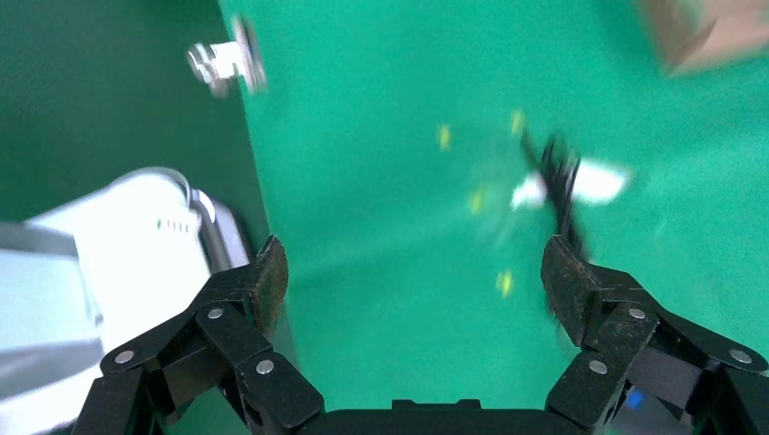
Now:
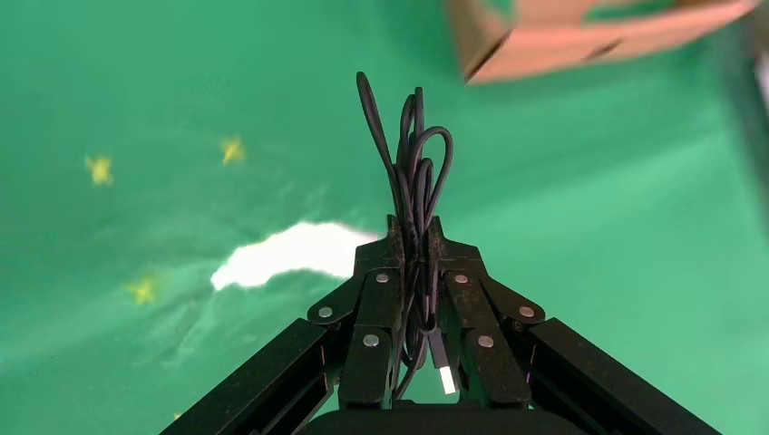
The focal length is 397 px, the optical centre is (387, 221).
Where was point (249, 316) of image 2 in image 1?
[537, 221]
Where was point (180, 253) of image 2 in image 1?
[492, 180]
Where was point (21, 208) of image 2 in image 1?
[403, 154]
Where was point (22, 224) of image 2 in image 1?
[404, 163]
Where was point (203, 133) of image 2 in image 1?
[501, 107]
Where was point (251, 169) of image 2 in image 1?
[532, 128]
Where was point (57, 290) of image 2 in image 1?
[424, 201]
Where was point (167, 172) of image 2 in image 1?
[481, 132]
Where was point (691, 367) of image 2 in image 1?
out of view
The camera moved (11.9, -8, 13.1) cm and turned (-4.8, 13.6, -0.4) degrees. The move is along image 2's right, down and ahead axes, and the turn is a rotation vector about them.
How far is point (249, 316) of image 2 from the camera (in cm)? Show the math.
Match in image 1: (537, 221)
Lens distortion: small
Without the rotation = (537, 221) rotated by (4.8, -13.6, 0.4) degrees = (437, 189)
Disparity in x = 437 - 249 = 188 px
Pixels from centre = 437 - 387 = 50 px
Depth = (focal length * move right - pixels from centre * move ahead) / disparity = (397 * 11.9 - 50 * 13.1) / 188 = (4724.3 - 655) / 188 = 4069.3 / 188 = 21.6 cm
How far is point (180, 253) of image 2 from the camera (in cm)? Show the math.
Match in image 1: (492, 180)
Lens distortion: small
Without the rotation = (492, 180) rotated by (4.8, -13.6, 0.4) degrees = (396, 148)
Disparity in x = 396 - 180 = 216 px
Pixels from centre = 396 - 387 = 9 px
Depth = (focal length * move right - pixels from centre * move ahead) / disparity = (397 * 11.9 - 9 * 13.1) / 216 = (4724.3 - 117.9) / 216 = 4606.4 / 216 = 21.3 cm
